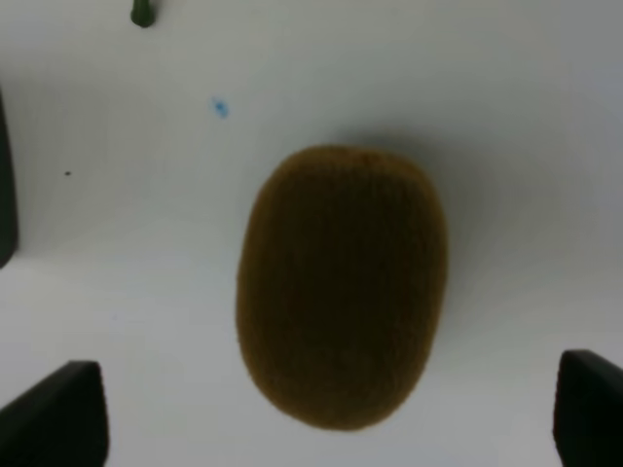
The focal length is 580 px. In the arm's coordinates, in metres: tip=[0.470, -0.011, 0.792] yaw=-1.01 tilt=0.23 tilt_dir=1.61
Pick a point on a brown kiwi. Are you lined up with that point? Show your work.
Brown kiwi: at (340, 286)
Spot straight below the gripper: (349, 340)
Gap right in the picture: about -0.002 m
Gap up in the picture: about 0.013 m
Picture right, in the arm's axes = (cos(yaw), sin(yaw)) = (cos(-1.01), sin(-1.01)) = (0.532, -0.847)
Picture up, in the arm's axes = (-sin(yaw), cos(yaw)) = (0.847, 0.532)
Move = gap right * picture right + gap up * picture up = -0.002 * (0.532, -0.847) + 0.013 * (0.847, 0.532) = (0.010, 0.009) m
New position = tip + move = (0.470, -0.011) + (0.010, 0.009) = (0.480, -0.002) m
Length of the move = sqrt(0.010^2 + 0.009^2) = 0.013 m
Lined up (within 0.02 m)? 0.013 < 0.02, so yes
